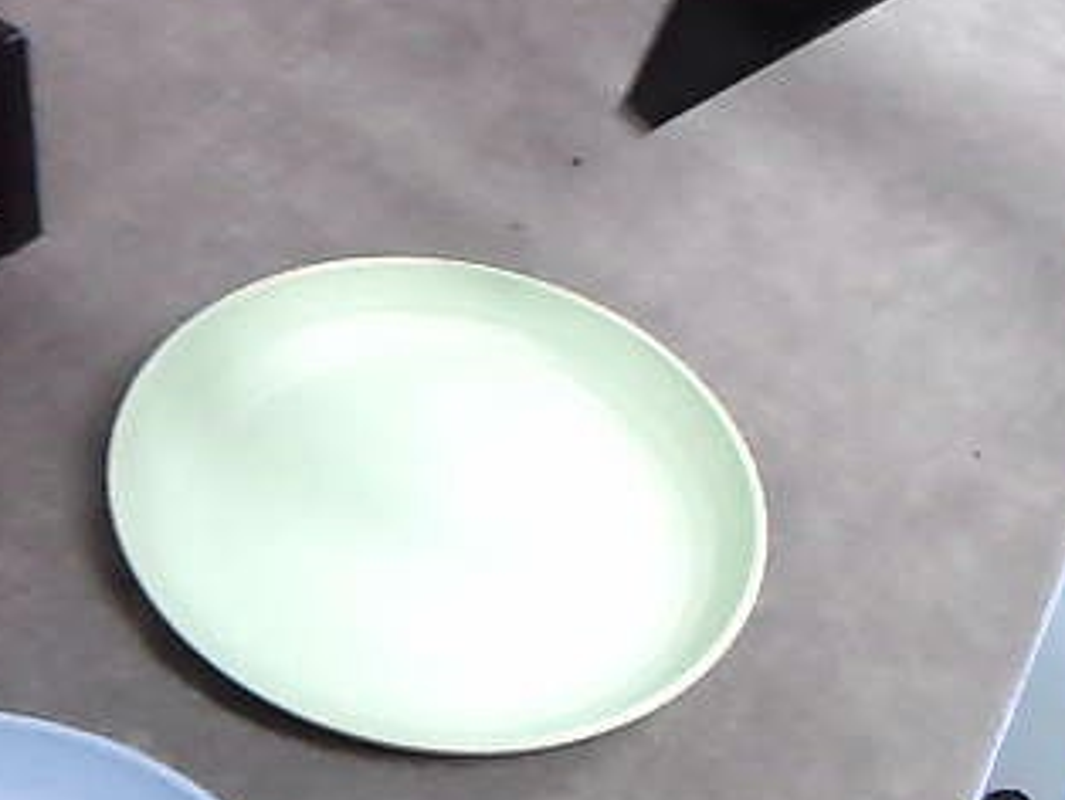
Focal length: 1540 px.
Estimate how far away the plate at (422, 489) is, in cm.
47.8
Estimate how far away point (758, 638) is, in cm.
50.8
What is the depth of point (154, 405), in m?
0.475
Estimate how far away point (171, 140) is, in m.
0.575
